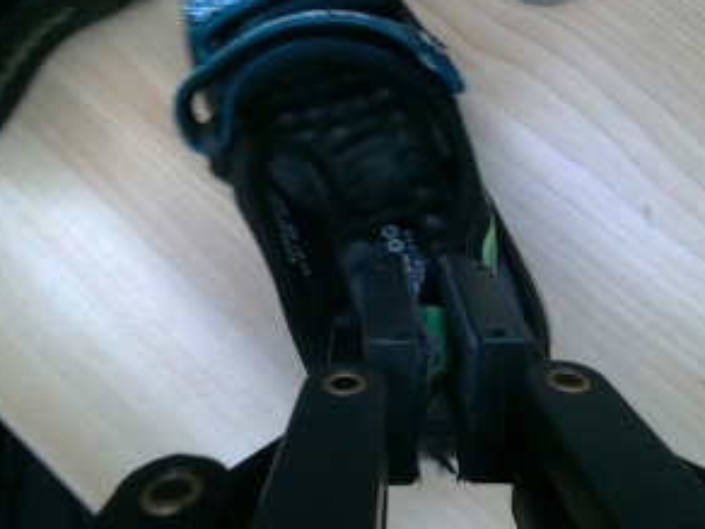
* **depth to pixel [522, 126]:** 0.204 m
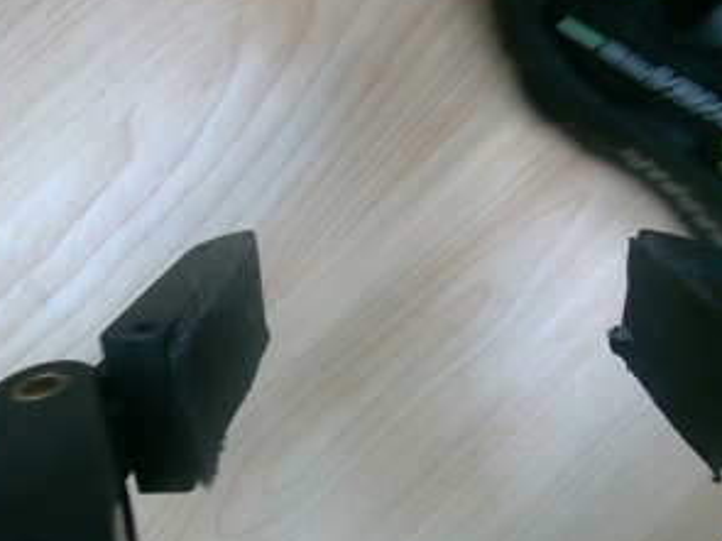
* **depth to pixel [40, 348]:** 0.190 m
